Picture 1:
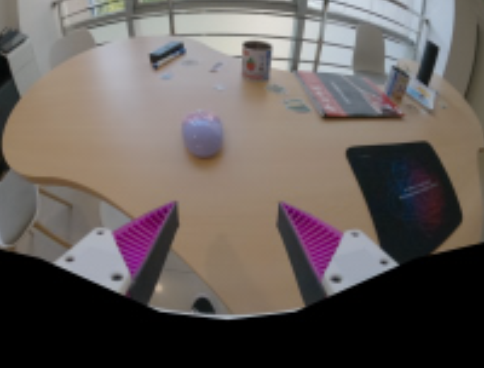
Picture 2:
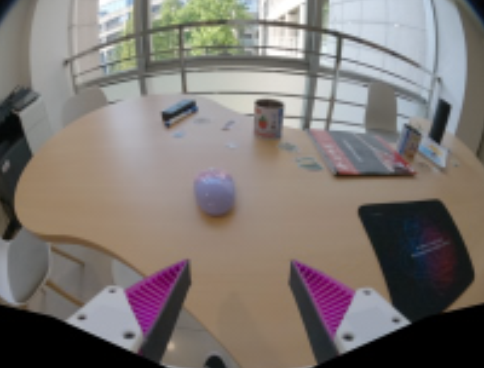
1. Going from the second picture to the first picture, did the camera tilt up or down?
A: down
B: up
A
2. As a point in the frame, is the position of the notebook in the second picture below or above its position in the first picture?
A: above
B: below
B
